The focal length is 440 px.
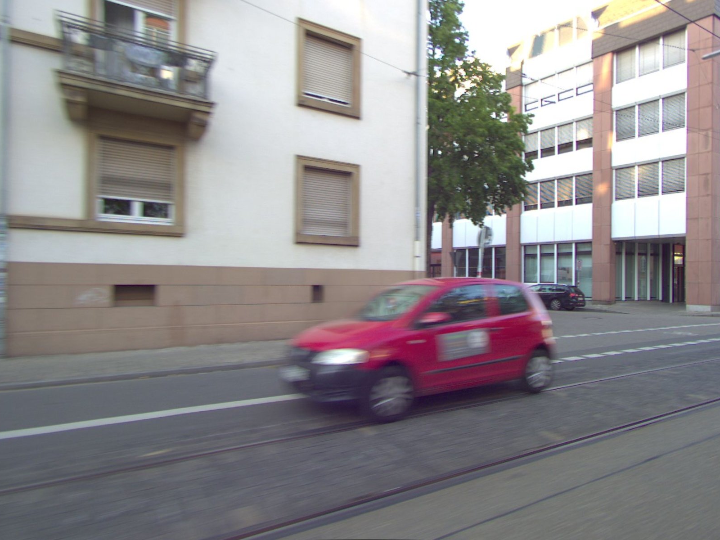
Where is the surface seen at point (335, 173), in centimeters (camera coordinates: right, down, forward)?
(-64, -241, 1148)

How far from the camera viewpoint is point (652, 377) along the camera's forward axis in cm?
661

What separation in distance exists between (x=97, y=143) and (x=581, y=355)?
10293 mm

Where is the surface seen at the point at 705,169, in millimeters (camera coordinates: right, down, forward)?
(17721, -4933, 22296)

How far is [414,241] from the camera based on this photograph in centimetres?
1237

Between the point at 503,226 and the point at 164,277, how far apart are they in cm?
2658

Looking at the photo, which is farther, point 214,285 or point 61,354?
point 214,285

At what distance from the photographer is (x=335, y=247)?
11.3m

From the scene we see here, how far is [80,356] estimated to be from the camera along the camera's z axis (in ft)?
26.4

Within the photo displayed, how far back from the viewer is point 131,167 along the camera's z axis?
30.1 ft

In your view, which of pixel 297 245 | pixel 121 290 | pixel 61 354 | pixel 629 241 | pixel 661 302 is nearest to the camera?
pixel 61 354

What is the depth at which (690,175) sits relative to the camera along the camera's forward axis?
2278 cm

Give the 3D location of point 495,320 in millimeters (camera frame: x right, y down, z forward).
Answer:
(1740, 619, 5637)

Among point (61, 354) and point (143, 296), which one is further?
point (143, 296)

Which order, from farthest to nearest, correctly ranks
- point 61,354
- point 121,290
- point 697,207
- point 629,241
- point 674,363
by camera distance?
point 629,241
point 697,207
point 121,290
point 61,354
point 674,363

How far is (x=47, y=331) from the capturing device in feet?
27.3

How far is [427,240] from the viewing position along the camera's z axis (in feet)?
65.6

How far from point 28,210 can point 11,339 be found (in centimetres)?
225

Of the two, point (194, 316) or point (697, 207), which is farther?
point (697, 207)

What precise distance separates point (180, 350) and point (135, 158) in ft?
12.8

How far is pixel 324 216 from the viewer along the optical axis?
11341 mm

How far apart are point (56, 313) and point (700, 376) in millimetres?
11015

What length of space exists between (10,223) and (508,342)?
863cm
